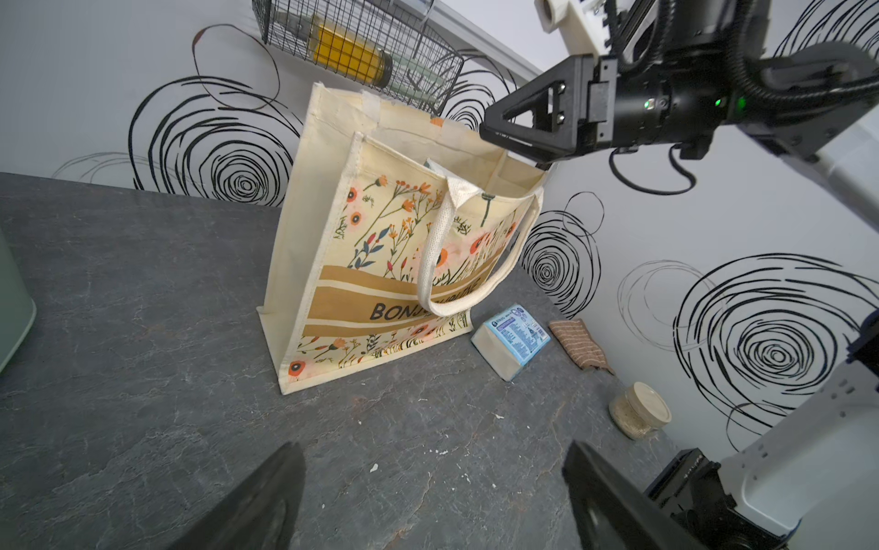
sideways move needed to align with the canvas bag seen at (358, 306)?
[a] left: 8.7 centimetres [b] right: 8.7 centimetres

[a] left: 8.7 centimetres

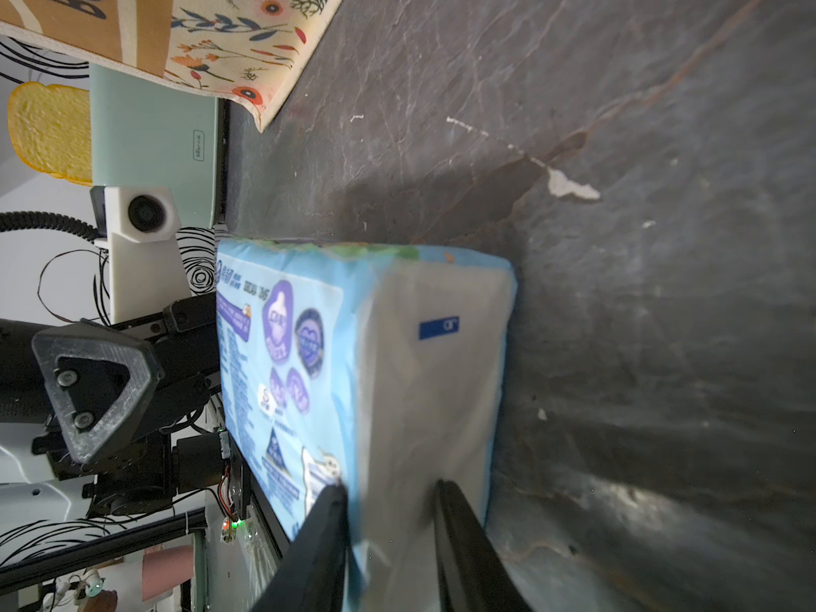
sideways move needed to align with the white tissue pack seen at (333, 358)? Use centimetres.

left: 1.4 centimetres

